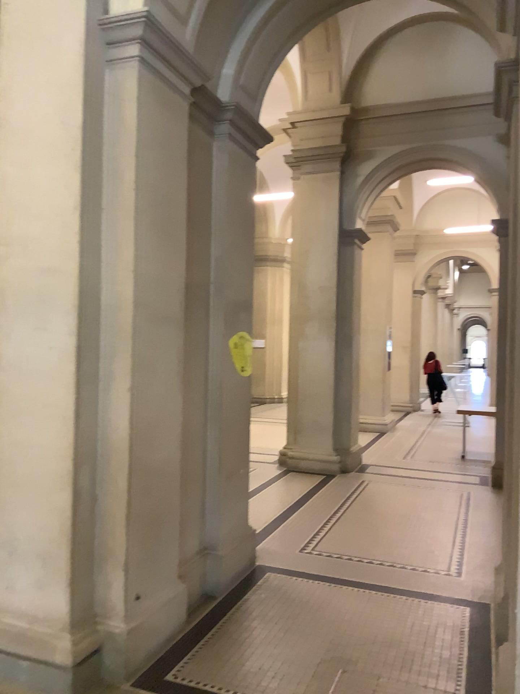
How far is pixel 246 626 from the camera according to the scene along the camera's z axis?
3344 millimetres

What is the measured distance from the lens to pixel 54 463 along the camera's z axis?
9.01 ft

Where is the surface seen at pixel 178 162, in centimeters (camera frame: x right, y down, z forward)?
(-46, -101, 331)

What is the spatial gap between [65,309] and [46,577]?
1.28 metres

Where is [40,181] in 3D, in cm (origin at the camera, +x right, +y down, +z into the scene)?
(-106, -77, 281)

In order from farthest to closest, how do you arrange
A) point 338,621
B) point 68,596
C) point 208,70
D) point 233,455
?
point 233,455 > point 208,70 > point 338,621 > point 68,596

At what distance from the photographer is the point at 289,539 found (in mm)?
4695

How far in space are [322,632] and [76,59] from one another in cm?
328

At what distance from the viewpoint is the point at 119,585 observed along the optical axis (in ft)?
9.22

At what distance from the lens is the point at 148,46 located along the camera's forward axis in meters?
2.89

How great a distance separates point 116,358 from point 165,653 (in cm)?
157

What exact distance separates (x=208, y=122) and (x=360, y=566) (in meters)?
3.26

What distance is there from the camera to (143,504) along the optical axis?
9.67 feet

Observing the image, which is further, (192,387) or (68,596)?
(192,387)

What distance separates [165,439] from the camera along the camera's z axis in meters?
3.21

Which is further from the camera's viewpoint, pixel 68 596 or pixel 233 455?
pixel 233 455

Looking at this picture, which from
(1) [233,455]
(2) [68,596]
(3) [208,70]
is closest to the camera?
(2) [68,596]

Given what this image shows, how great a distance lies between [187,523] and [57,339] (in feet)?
5.04

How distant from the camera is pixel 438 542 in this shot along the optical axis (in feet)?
15.3

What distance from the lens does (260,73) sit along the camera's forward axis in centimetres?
411

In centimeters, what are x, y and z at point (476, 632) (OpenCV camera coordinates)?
(123, 165, 327)

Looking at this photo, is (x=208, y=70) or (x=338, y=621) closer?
(x=338, y=621)

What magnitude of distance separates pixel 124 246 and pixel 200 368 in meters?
1.14
